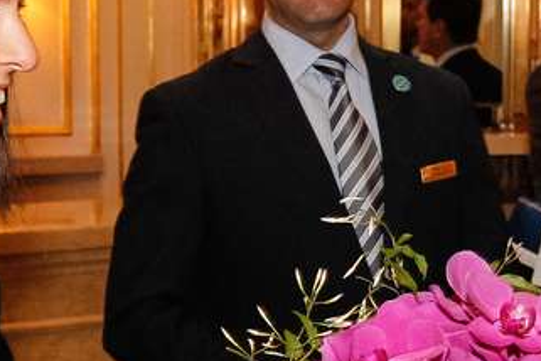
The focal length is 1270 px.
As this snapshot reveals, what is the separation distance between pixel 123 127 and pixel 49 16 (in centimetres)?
66

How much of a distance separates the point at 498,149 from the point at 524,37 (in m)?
0.58

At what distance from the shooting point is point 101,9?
6461mm

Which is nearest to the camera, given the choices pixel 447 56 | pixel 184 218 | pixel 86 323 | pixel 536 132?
pixel 184 218

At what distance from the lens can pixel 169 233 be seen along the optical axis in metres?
2.54

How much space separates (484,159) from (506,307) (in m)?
1.64

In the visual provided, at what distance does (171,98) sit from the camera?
2.65 m

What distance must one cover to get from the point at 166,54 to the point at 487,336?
536 centimetres

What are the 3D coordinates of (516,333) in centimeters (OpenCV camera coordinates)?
(25, 15, 126)

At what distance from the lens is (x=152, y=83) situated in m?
6.48

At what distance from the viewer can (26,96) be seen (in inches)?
252

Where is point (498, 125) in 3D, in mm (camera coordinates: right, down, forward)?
(1080, -260, 5984)

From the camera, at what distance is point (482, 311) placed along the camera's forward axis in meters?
1.30

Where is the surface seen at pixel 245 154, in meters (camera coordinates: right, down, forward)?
(-0.05, -0.05, 2.60)

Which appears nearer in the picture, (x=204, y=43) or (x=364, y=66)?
(x=364, y=66)

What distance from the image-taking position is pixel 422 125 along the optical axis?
2.77 m

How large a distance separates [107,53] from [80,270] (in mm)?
2153

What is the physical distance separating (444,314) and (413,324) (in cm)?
6

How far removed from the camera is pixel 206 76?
2705 millimetres

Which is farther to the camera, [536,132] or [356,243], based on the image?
[536,132]

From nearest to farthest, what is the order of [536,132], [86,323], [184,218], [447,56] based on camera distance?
[184,218] → [536,132] → [86,323] → [447,56]

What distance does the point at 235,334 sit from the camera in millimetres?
2564

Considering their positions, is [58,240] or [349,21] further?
[58,240]
